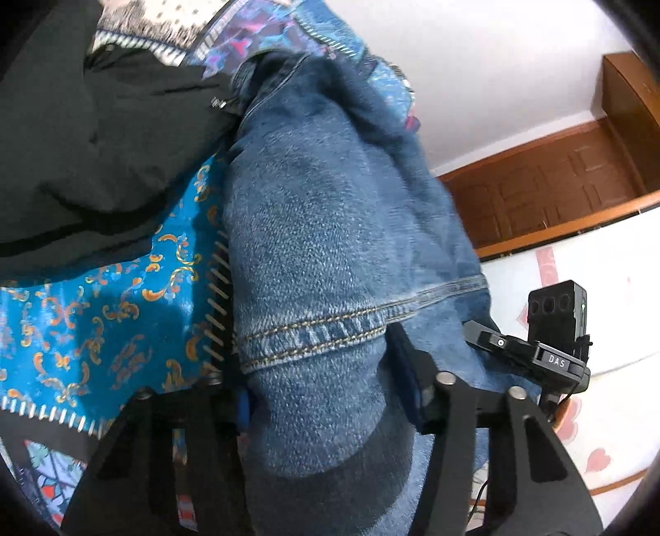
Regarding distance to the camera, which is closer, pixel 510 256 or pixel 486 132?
pixel 510 256

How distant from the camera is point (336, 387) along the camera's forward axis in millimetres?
78

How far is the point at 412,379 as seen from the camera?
0.08m

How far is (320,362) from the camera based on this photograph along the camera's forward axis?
0.08 m

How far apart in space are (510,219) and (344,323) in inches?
77.01

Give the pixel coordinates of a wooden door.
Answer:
(548, 193)

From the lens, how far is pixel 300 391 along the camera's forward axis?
0.08m

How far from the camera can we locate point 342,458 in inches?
2.73

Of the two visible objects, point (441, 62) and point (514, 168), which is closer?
point (441, 62)

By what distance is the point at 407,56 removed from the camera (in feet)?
3.17

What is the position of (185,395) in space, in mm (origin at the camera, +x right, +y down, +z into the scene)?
(-50, 44, 68)

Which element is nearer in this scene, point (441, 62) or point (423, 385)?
point (423, 385)

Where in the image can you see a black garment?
[90, 144]

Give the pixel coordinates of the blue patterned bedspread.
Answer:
[103, 322]

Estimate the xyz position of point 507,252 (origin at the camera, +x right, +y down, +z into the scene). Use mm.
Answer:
(878, -68, 1036)

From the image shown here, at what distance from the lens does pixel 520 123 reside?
130.9cm

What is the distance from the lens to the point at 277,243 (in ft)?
0.30

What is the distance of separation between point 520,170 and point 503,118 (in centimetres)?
42.3

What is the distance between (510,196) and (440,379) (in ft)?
6.63

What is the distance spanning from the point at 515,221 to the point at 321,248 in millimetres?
1942
